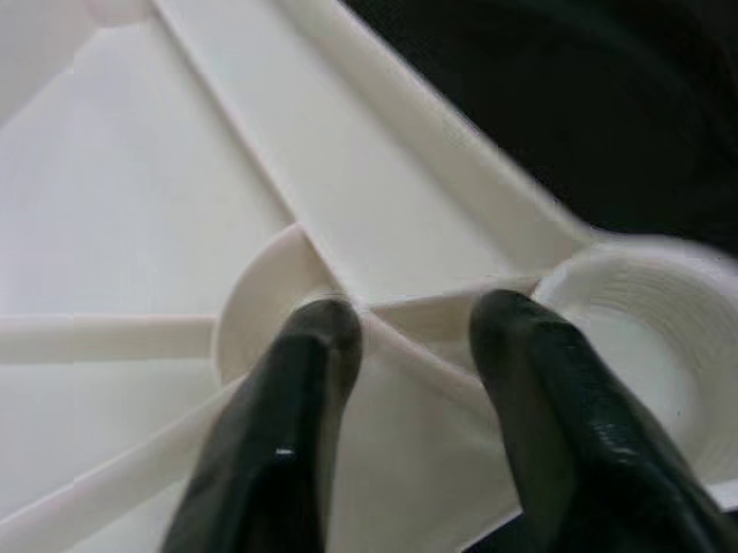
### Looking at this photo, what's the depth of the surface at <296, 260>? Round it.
Around 0.13m.

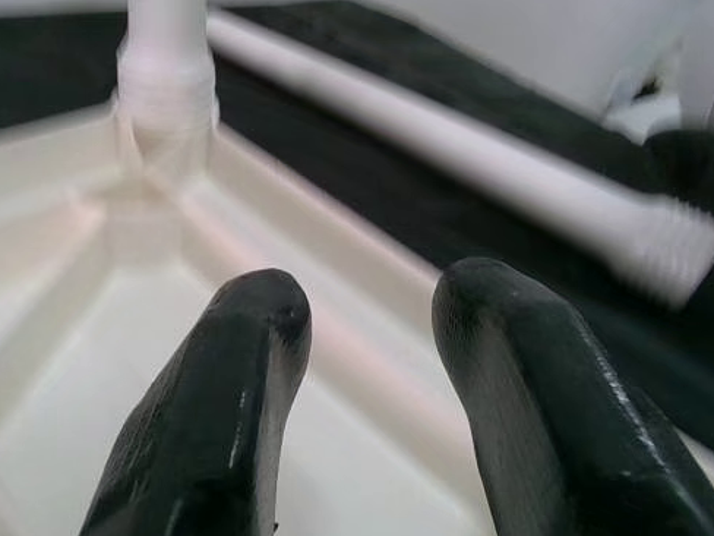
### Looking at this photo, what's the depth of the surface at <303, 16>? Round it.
Around 0.54m.

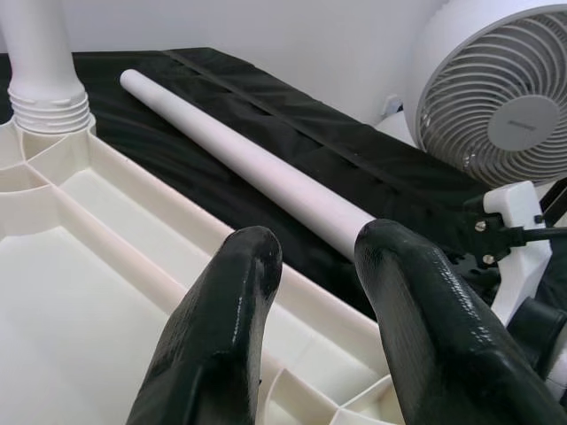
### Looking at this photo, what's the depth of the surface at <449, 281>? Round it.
Around 0.06m.

